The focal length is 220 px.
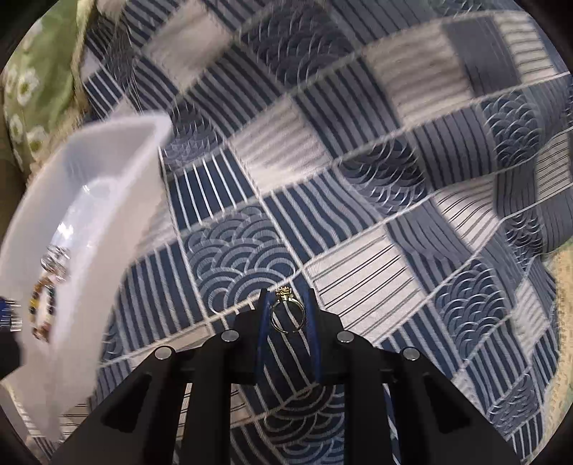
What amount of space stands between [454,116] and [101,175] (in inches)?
15.09

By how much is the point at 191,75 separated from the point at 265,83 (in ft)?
0.248

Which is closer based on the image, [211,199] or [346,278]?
[346,278]

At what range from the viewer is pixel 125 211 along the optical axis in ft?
0.397

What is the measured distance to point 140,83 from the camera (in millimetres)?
159

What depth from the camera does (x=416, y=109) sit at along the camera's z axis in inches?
5.28

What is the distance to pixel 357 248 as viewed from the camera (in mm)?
160

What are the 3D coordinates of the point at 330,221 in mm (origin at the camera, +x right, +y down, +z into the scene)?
(35, -13, 171)

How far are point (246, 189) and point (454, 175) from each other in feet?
0.636

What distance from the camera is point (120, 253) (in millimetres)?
131

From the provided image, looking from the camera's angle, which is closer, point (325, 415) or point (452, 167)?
point (325, 415)

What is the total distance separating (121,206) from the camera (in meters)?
0.103

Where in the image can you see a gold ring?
[287, 311]

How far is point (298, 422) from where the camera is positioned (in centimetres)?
10.4

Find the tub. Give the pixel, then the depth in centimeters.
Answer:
(119, 171), 19.6 centimeters

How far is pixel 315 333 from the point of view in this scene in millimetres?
89

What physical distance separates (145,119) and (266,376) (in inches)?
8.70

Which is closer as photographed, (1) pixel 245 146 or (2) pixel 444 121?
(2) pixel 444 121

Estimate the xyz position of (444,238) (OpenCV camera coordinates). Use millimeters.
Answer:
(146, 0, 164)
